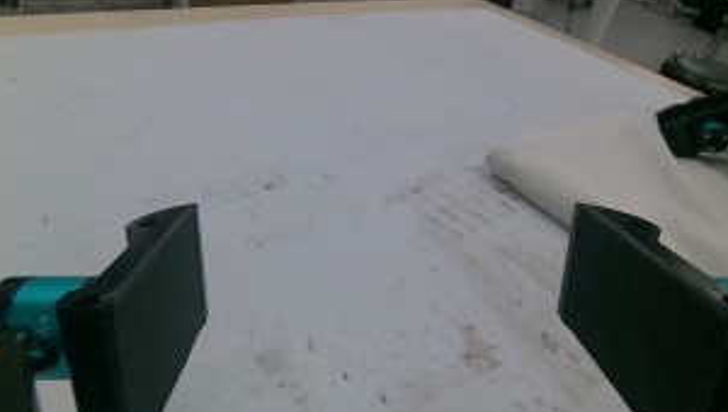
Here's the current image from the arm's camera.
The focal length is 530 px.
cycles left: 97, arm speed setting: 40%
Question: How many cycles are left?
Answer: 97 cycles

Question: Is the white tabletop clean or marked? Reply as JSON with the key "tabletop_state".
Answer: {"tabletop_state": "marked"}

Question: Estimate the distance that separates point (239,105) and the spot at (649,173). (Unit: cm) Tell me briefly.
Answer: Best guess: 24.1 cm.

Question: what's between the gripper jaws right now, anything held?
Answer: Nothing, the gripper is empty

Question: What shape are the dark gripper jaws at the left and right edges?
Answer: They are flat, slab-like plates with a rounded bump at the top.

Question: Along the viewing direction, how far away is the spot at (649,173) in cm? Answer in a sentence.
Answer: It's about 31.1 cm away.

